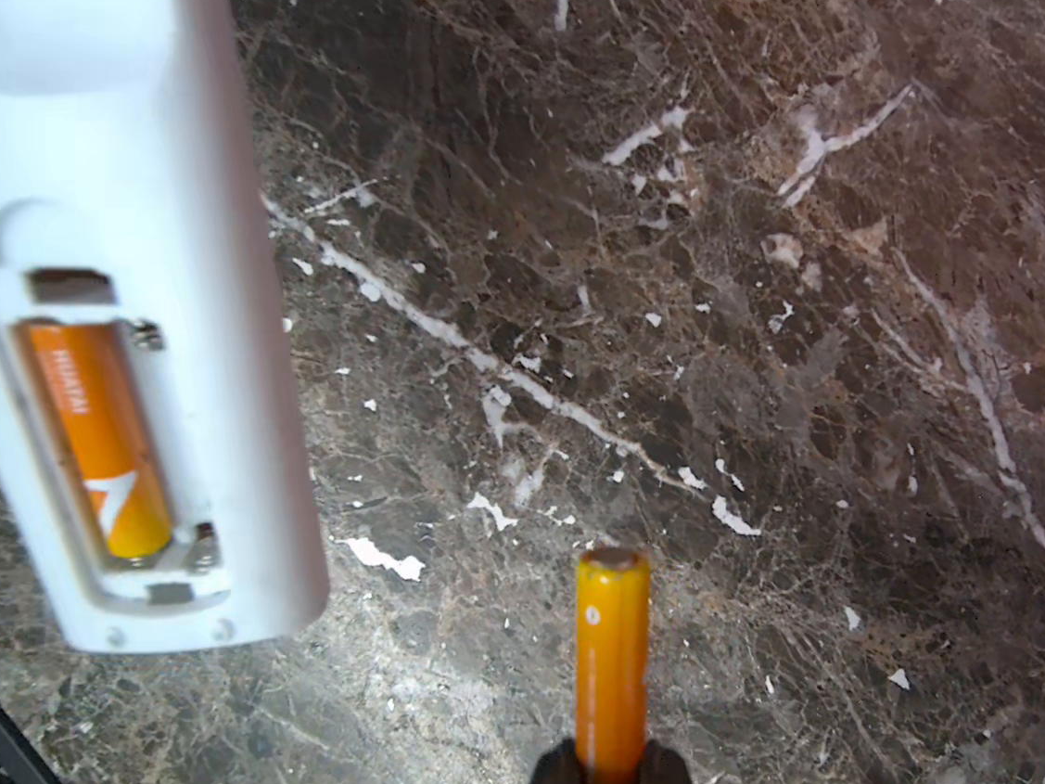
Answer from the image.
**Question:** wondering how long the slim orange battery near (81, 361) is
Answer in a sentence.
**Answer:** The longest side of the slim orange battery near (81, 361) is approximately 0.041 meters.

